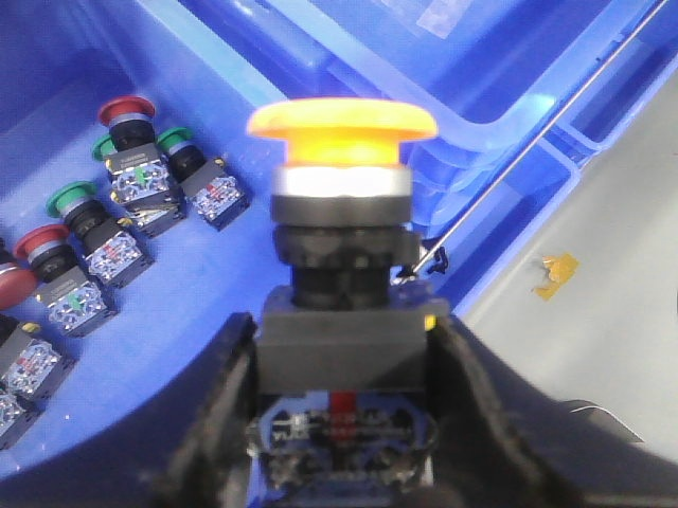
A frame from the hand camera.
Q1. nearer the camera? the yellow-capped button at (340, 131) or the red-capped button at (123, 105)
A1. The yellow-capped button is closer to the camera.

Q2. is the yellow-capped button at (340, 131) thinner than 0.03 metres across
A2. Yep

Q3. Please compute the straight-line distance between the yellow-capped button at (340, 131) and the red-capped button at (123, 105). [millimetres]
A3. The distance is about 317 millimetres.

